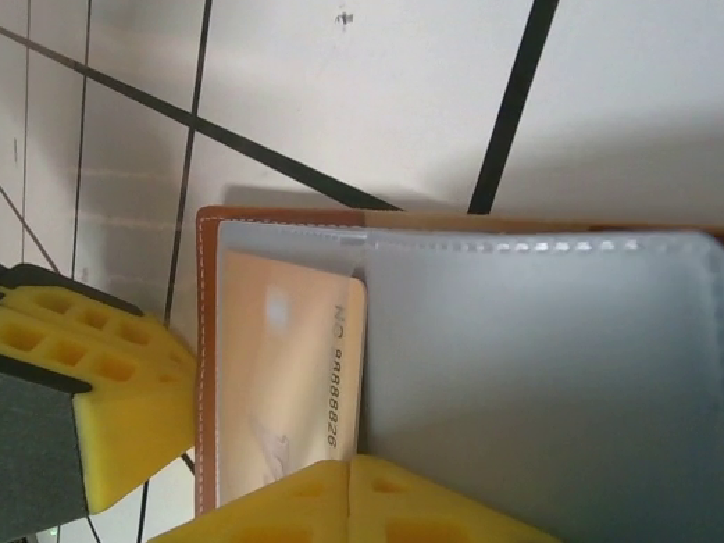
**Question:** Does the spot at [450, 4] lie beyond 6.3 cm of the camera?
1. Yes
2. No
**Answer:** 1. Yes

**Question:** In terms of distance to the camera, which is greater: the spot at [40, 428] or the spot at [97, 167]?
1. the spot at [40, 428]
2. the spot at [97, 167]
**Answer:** 2. the spot at [97, 167]

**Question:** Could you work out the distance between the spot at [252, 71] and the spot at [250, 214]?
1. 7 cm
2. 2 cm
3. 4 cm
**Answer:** 3. 4 cm

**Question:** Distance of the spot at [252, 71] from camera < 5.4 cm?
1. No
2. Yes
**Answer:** 1. No

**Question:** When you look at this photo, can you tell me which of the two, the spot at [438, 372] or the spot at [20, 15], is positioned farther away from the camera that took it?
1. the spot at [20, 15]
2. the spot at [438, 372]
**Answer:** 1. the spot at [20, 15]

